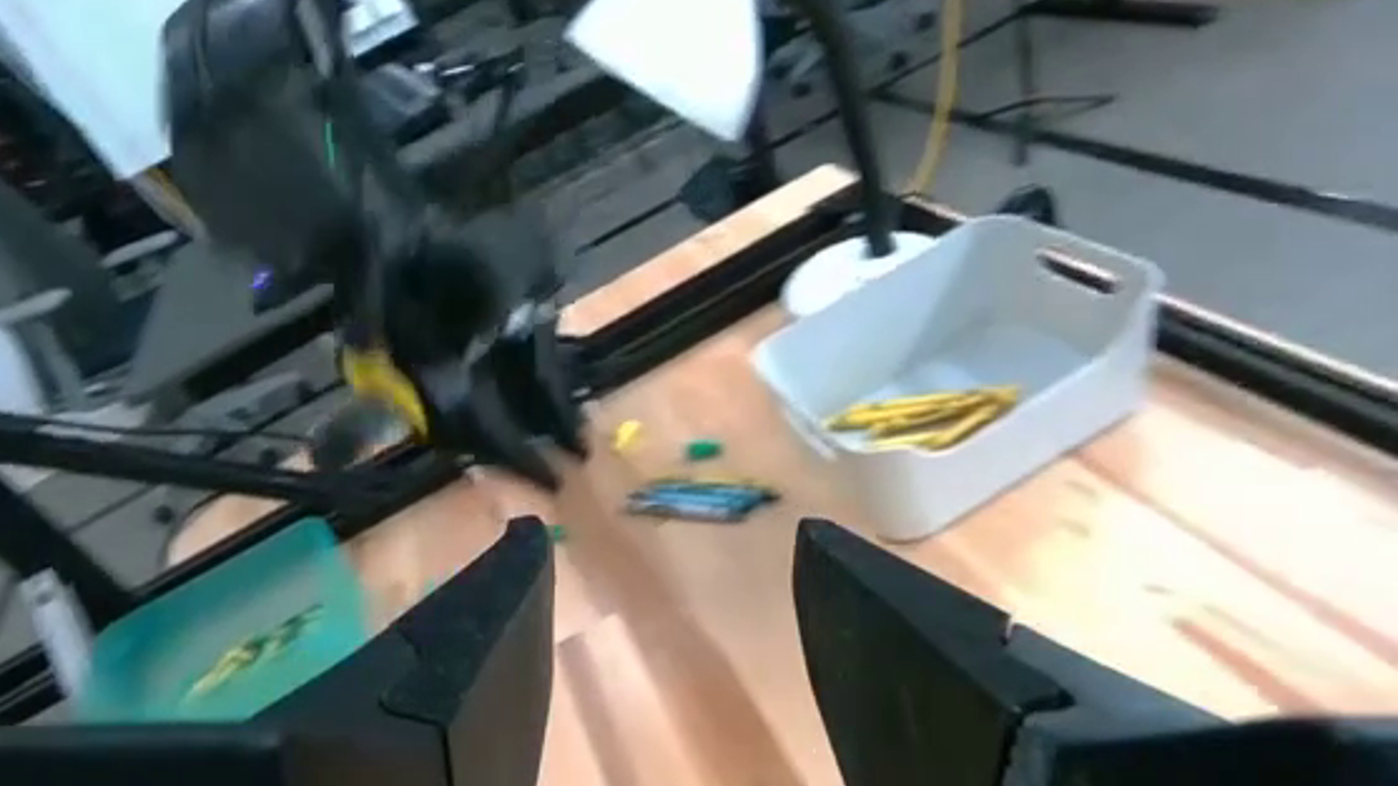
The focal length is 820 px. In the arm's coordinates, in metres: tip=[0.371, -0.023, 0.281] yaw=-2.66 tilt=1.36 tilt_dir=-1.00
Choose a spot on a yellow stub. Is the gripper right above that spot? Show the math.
Yellow stub: pixel (375, 377)
Going straight down, the gripper lands: below the picture
Gap right in the picture ≈ -0.155 m
Gap up in the picture ≈ 0.238 m
Picture right, in the arm's axes = (cos(yaw), sin(yaw)) = (cos(-2.66), sin(-2.66)) = (-0.886, -0.463)
Picture up, in the arm's axes = (-sin(yaw), cos(yaw)) = (0.463, -0.886)
Move = gap right · picture right + gap up · picture up = -0.155 · (-0.886, -0.463) + 0.238 · (0.463, -0.886) = (0.248, -0.139) m
Target = tip + move = (0.371, -0.023) + (0.248, -0.139) = (0.619, -0.162) m
Length of the move = √(0.248² + (-0.139)²) = 0.284 m
Lined up (within 0.02 m)? 0.284 ≥ 0.02, so no
